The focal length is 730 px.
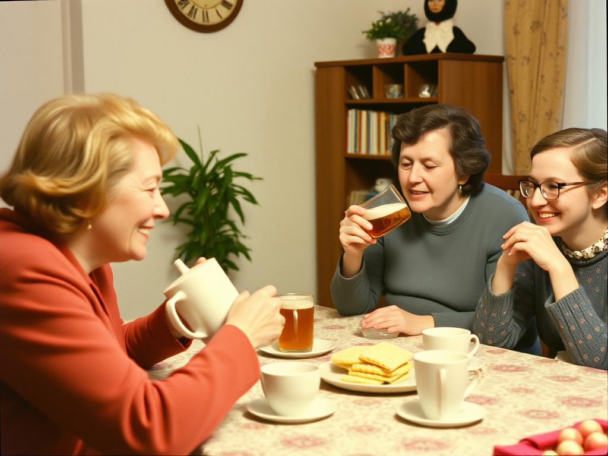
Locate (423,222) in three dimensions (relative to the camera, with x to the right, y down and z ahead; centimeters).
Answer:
(35, -1, 212)

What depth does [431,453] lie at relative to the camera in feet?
3.19

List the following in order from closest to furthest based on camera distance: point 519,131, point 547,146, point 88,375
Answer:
point 88,375
point 547,146
point 519,131

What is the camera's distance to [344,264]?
2.01 m

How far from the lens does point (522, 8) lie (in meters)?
3.64

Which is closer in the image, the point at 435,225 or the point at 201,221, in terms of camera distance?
the point at 435,225

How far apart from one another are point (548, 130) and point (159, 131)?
2.83 m

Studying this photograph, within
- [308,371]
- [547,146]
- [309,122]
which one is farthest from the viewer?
[309,122]

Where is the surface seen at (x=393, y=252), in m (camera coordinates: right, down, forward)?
(0.26, 0.07, 2.11)

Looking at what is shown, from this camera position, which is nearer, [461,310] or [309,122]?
[461,310]

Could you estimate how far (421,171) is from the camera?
2078 millimetres

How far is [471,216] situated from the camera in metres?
2.05

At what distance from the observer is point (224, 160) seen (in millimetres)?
3773

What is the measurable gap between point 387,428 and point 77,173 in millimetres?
592

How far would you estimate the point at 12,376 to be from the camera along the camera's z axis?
102 centimetres

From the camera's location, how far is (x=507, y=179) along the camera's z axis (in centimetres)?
259

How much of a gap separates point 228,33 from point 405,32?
988mm

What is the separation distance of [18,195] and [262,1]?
3.19 metres

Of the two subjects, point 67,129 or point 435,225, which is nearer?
point 67,129

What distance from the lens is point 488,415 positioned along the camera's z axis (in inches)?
43.7

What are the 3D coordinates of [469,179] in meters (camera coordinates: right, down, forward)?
(0.49, -0.14, 2.12)

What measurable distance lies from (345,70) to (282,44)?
400 millimetres

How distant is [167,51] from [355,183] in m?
1.31
